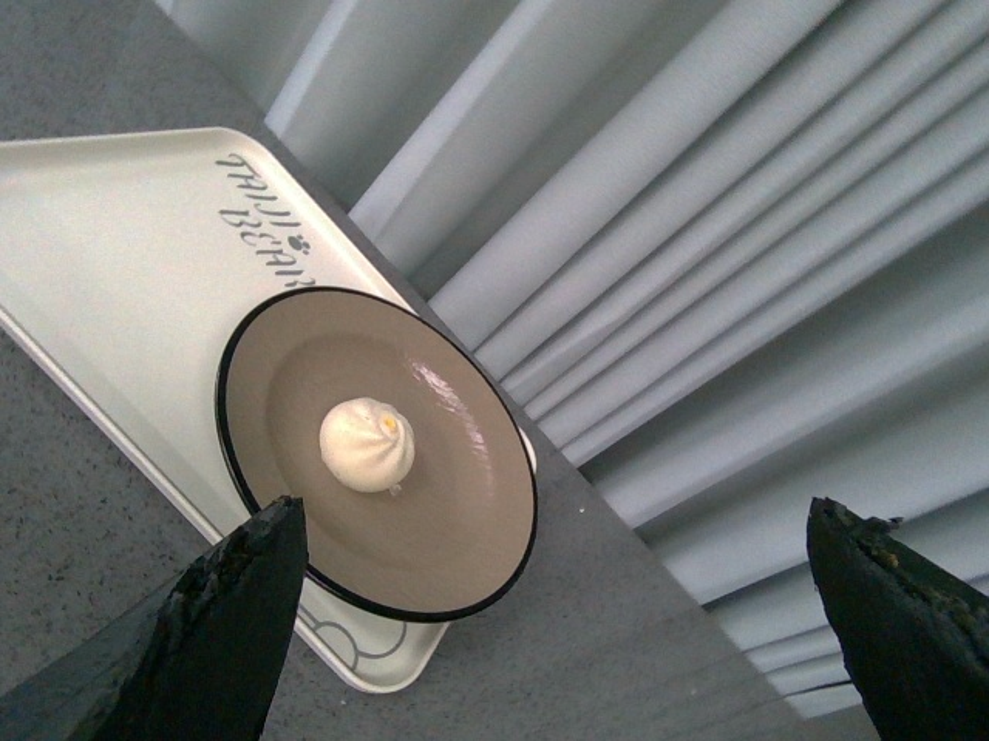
[request] Is the bun located at (370,446) less than 400 millimetres away from the gripper tips or not?
(A) Yes (B) No
[reply] (A)
[request] In the left-right direction, how far is the tray located at (124,247) from the fingers?
(A) left by 231 millimetres (B) right by 231 millimetres
[reply] (A)
[request] The plate located at (448,517), left or right of the fingertips, and how much?
(A) right by 37 millimetres (B) left by 37 millimetres
[reply] (B)
